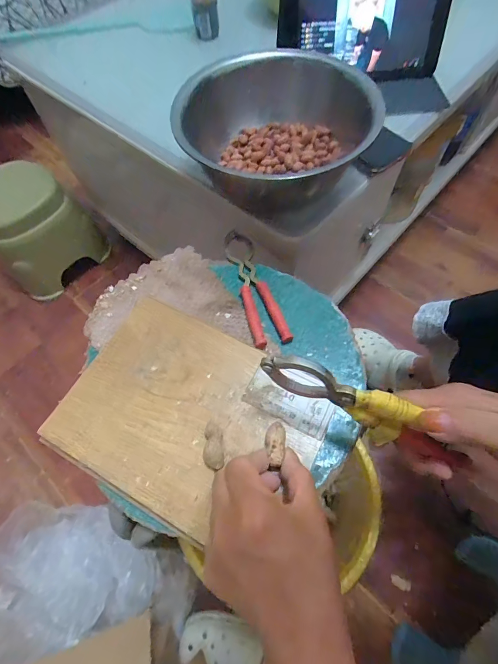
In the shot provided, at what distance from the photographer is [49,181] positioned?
2.715ft

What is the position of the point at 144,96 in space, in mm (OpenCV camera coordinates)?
(-247, -558, 791)

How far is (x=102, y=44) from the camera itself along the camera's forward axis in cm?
71.5

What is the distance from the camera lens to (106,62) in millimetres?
742

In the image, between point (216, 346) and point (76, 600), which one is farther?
point (76, 600)

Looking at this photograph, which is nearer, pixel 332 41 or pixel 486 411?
pixel 486 411

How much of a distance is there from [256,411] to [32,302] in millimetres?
901

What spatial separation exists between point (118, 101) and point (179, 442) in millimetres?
871

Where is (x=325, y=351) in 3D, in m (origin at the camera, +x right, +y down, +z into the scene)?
(0.077, 0.020, 0.335)

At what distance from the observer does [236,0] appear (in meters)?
0.664

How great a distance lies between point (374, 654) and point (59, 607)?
1.703 feet

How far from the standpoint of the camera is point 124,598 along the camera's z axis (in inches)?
19.95

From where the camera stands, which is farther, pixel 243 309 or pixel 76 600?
pixel 76 600

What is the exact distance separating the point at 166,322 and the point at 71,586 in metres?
0.459

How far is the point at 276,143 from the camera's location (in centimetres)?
42.3

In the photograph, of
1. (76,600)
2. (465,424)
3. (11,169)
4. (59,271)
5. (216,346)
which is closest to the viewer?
(465,424)

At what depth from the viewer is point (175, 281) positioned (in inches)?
15.29

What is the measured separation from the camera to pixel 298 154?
1.354 feet

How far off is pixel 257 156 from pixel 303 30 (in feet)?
0.821

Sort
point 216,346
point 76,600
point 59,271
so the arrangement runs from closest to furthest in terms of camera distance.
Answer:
1. point 216,346
2. point 76,600
3. point 59,271

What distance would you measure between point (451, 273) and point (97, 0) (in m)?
1.516

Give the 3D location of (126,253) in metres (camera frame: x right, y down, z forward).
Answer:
(-0.364, -0.234, 0.991)

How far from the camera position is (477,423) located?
0.216 m
